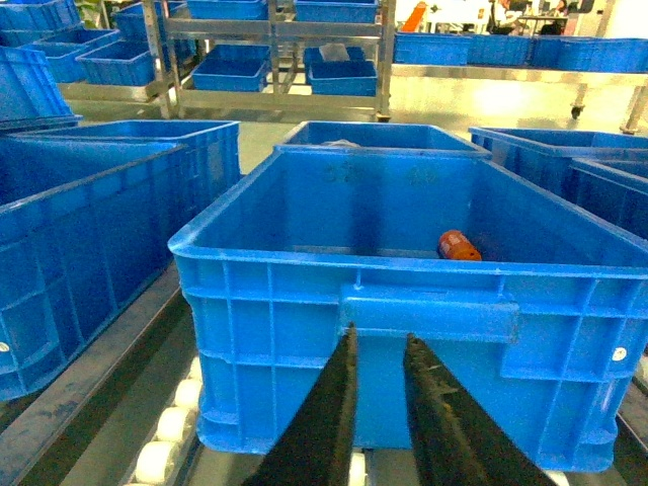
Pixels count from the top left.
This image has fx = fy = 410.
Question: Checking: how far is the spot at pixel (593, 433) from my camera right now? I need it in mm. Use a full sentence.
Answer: The spot at pixel (593, 433) lies at roughly 287 mm from the camera.

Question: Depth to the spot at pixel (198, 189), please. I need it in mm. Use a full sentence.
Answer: From the viewpoint of this photo, the spot at pixel (198, 189) is 775 mm away.

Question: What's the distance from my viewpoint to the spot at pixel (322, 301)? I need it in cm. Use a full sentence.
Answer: Along the camera's viewing axis, the spot at pixel (322, 301) is 24.4 cm out.

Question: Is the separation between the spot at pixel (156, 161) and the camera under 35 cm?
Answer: no

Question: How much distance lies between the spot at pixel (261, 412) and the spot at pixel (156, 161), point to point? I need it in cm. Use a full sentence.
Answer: Measured point to point, the spot at pixel (261, 412) and the spot at pixel (156, 161) are 40.7 cm apart.

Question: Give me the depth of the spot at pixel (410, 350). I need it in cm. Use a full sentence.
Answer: From the lens, the spot at pixel (410, 350) is about 9.5 cm away.

